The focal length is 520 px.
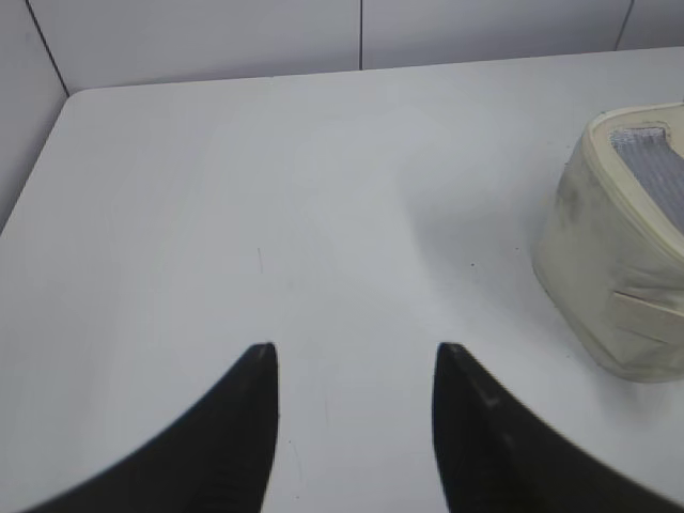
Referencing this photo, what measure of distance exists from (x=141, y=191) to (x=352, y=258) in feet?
0.79

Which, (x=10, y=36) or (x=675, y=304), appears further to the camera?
(x=10, y=36)

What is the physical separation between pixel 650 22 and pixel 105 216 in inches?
30.53

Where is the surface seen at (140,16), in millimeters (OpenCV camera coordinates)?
(-251, -277, 660)

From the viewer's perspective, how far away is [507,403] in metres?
0.09

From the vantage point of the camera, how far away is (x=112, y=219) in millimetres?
524

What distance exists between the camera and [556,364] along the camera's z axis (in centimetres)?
39.9

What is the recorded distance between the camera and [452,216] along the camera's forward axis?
516 mm

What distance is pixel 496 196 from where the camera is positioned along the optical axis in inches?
21.10

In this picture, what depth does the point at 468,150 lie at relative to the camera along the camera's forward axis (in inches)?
23.30

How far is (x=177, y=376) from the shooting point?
15.70 inches

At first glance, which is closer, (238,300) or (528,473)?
(528,473)

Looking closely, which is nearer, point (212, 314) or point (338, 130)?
point (212, 314)

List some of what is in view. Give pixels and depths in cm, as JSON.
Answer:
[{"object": "bag", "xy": [610, 246], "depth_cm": 34.9}]

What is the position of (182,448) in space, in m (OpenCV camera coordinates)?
(-0.023, 0.030, 0.076)

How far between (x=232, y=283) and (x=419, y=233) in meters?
0.18

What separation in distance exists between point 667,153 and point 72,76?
683 millimetres

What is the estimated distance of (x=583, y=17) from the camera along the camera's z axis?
74.7 centimetres
